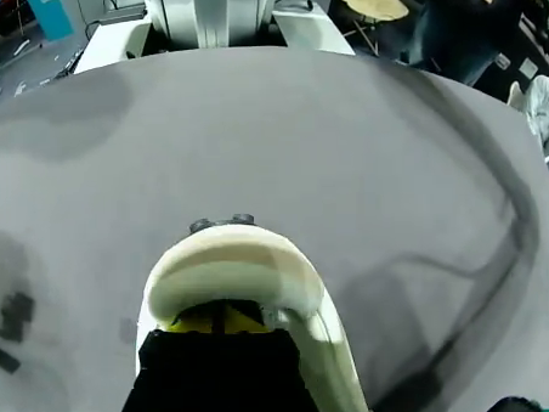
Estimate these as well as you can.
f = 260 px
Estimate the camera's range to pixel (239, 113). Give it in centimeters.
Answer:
about 22.5 centimeters
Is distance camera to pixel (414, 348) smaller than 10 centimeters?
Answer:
no
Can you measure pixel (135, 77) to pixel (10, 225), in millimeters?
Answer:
about 209 millimeters
